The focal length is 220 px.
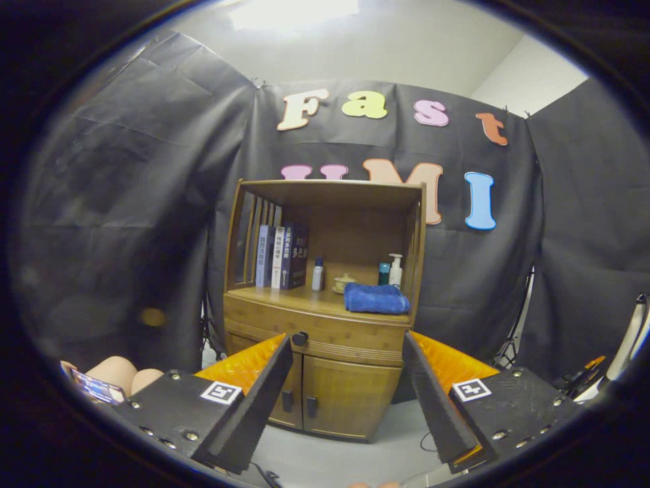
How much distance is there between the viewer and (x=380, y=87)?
0.94 m

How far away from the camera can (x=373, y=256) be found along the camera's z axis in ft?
2.84

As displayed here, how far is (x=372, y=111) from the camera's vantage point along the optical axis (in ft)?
3.06

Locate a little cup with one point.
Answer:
[342, 282]

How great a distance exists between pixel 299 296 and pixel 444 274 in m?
0.60

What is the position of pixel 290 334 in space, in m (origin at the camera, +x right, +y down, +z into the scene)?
(-0.097, 0.274, 0.542)

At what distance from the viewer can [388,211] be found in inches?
32.42

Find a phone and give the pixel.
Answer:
(95, 387)

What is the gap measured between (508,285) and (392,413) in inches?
34.91

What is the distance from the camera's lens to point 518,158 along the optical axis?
739mm

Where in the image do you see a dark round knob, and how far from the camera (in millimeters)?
(300,338), 510 millimeters

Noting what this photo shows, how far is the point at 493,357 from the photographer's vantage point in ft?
2.65

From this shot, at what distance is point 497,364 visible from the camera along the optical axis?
0.80 meters

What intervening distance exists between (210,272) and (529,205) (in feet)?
5.17

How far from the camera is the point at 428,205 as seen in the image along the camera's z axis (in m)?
0.86

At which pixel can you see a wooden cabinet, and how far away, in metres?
(324, 318), 0.526 metres

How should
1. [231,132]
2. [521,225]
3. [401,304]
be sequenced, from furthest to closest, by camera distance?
[231,132] > [521,225] > [401,304]

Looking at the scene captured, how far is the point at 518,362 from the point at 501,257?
0.73 meters

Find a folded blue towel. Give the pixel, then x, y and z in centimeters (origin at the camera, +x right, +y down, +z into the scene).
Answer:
(376, 299), at (13.1, 16.6, 54.8)

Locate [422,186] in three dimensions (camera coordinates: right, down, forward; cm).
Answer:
(24.5, -17.1, 51.0)

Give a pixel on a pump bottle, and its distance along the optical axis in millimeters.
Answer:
(395, 270), 746 millimeters

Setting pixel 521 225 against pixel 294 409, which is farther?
pixel 521 225
